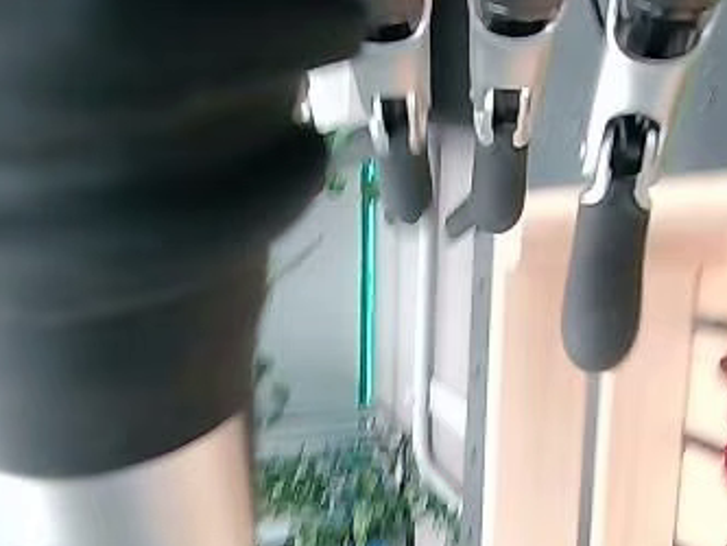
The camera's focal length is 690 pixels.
Does pixel (140, 370) or pixel (658, 398) sit farther from the camera?
Pixel (658, 398)

Does pixel (505, 204) or pixel (627, 529) sit farther from the camera?
Pixel (627, 529)

Does pixel (132, 383) or pixel (590, 420) sit farther from the camera?
Pixel (590, 420)

